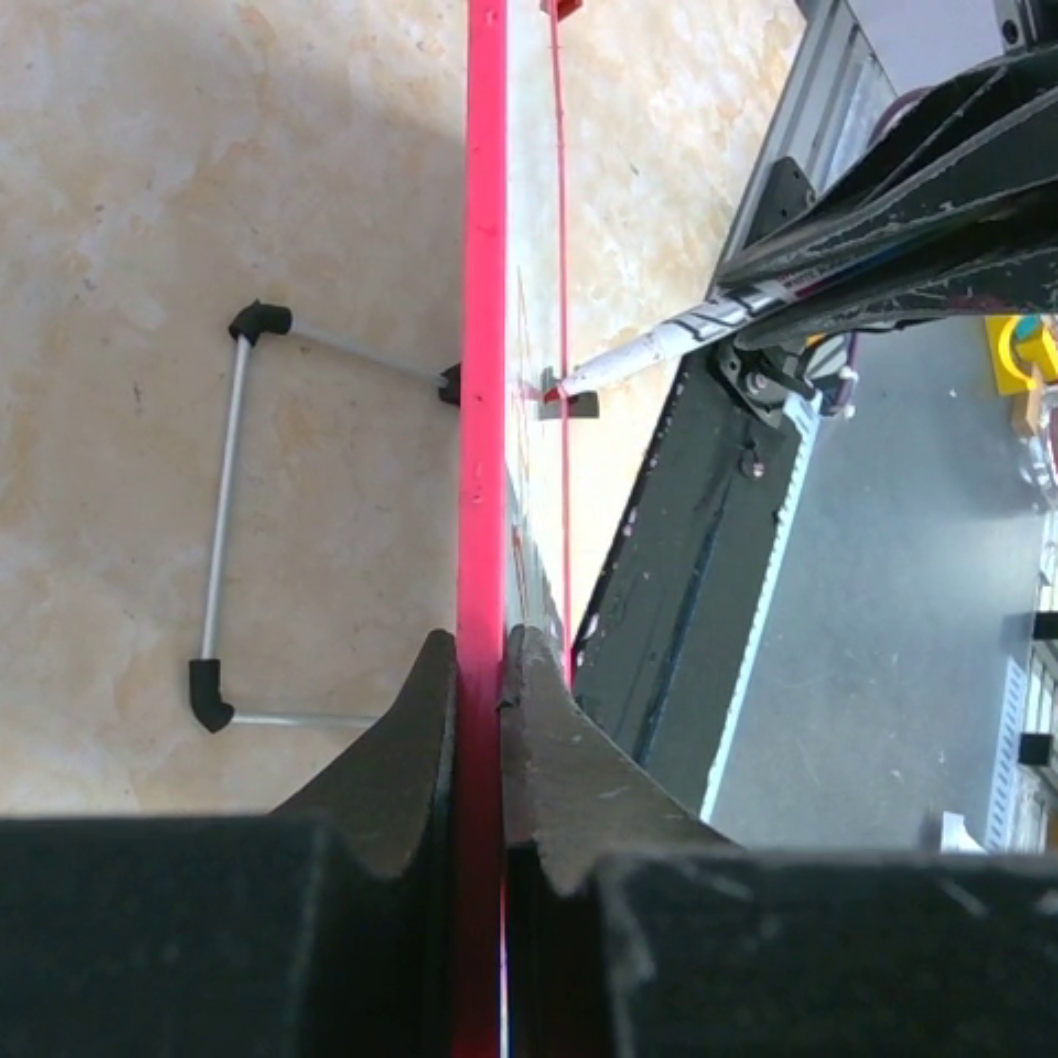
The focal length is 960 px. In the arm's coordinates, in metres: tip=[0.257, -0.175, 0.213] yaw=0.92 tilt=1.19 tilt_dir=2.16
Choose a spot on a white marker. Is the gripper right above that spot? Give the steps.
White marker: at (719, 318)
Spot straight below the gripper: (83, 686)
Offset right in the image ≈ 0.095 m
Offset up in the image ≈ 0.090 m
Image right, in the arm's axes = (cos(yaw), sin(yaw)) = (cos(0.92), sin(0.92)) = (0.606, 0.796)
Image up, in the arm's axes = (-sin(yaw), cos(yaw)) = (-0.796, 0.606)
Move = offset right × image right + offset up × image up = 0.095 × (0.606, 0.796) + 0.090 × (-0.796, 0.606) = (-0.014, 0.130) m
Goal = tip + move = (0.257, -0.175) + (-0.014, 0.130) = (0.243, -0.045) m
Length of the move = √((-0.014)² + 0.130²) = 0.131 m
Lined up (within 0.02 m)? 0.131 ≥ 0.02, so no
